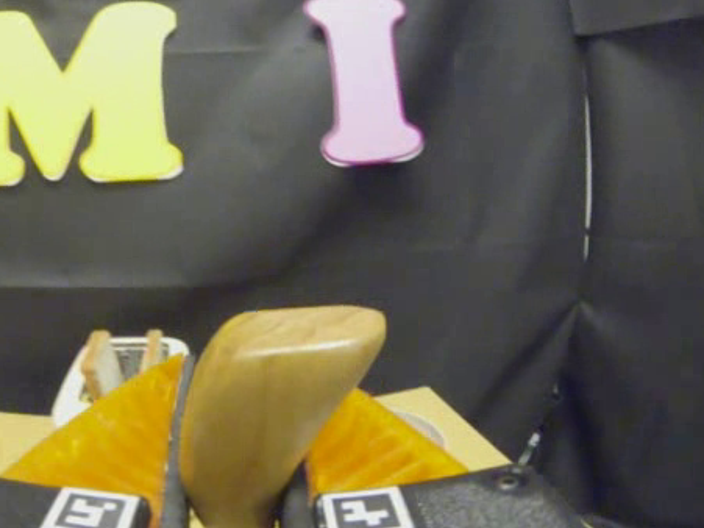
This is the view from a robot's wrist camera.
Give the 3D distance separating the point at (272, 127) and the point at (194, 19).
Estimated: 0.223 m.
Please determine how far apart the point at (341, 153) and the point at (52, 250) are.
Just about 0.456 m.
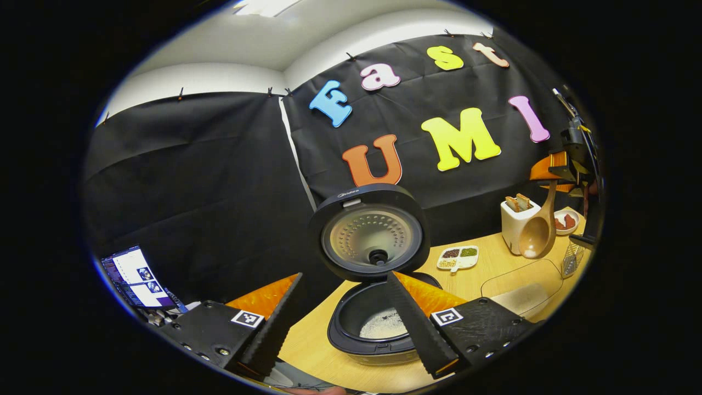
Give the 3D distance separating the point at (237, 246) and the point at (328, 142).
Estimated: 0.831 m.
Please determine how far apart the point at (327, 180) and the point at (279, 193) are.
Just about 0.293 m.
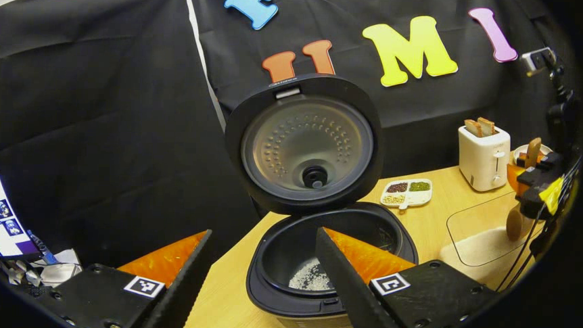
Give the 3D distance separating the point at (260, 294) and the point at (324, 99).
Estimated: 0.291 m.
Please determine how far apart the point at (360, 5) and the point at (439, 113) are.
Just about 0.598 m.
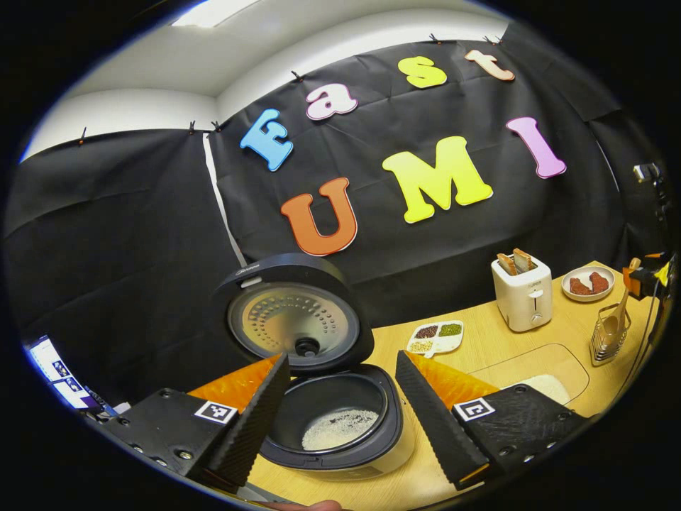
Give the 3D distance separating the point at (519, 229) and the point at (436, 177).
Estimated: 0.380 m.
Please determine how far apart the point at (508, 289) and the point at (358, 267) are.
Just about 0.542 m.
